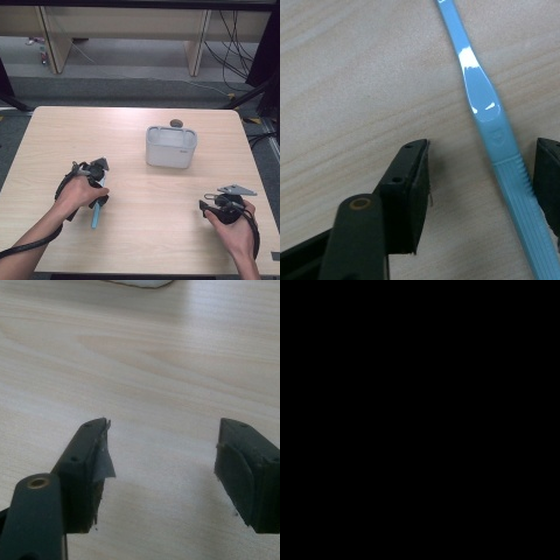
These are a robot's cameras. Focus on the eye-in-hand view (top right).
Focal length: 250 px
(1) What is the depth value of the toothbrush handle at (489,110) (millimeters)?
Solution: Around 99 millimeters.
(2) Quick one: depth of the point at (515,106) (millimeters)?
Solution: The depth is 101 millimeters.
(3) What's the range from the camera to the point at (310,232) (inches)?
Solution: I'd estimate 5.0 inches.
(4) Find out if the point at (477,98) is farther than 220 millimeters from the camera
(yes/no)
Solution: no
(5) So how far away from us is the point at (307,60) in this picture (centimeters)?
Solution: It's roughly 11.2 centimeters from the lens.
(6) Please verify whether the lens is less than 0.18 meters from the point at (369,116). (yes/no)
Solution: yes
